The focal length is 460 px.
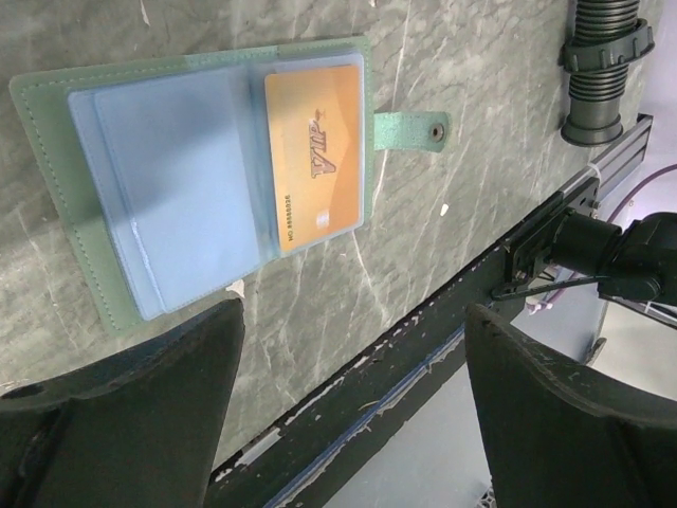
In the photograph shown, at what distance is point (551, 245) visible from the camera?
485 mm

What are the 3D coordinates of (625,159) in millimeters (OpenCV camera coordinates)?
(407, -134, 615)

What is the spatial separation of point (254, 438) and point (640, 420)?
278 mm

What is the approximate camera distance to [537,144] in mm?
416

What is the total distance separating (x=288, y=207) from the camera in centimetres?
22.9

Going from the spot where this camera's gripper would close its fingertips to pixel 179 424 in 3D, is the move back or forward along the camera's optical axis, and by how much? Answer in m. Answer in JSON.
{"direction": "back", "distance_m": 0.046}

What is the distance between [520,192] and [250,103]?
0.312 metres

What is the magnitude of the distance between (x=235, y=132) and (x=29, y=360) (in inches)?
4.81

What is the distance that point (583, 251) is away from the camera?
18.07 inches

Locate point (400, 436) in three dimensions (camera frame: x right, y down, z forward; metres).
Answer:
(0.059, 0.174, 0.430)

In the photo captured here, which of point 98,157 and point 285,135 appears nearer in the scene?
point 98,157

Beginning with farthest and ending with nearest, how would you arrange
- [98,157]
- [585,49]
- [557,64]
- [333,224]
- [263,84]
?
[557,64]
[585,49]
[333,224]
[263,84]
[98,157]

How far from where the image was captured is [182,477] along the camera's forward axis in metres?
0.105

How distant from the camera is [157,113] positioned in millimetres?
175

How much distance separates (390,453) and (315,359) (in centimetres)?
18.3

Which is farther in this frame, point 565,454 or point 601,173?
point 601,173

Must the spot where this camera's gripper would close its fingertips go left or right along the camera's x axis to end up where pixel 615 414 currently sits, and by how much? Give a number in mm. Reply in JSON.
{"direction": "right", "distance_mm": 33}

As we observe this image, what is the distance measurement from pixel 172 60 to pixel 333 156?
0.086m

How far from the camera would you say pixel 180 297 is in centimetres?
20.6

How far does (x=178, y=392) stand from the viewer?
10.2cm

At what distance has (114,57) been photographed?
0.553ft

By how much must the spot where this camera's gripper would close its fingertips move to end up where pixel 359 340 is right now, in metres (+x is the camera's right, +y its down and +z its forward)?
(0.011, 0.045, 0.184)

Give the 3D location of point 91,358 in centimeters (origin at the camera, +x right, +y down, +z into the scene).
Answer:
(-10.6, 4.5, 20.4)

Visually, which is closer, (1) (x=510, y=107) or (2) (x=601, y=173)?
(1) (x=510, y=107)

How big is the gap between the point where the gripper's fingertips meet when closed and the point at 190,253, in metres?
0.089

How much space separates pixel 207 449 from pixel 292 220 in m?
0.132

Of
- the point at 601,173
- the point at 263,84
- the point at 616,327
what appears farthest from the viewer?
the point at 616,327
